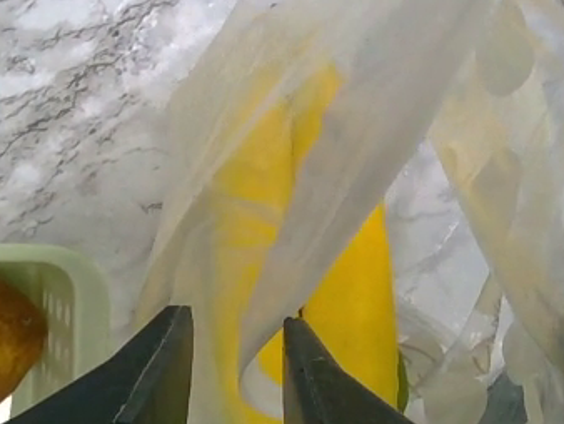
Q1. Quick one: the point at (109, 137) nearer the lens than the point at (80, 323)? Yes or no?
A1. no

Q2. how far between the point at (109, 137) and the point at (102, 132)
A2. 0.4 centimetres

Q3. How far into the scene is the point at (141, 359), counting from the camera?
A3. 10.8 centimetres

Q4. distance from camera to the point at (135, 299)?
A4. 29.5 centimetres

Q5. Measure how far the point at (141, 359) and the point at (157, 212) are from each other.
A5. 19.7 centimetres

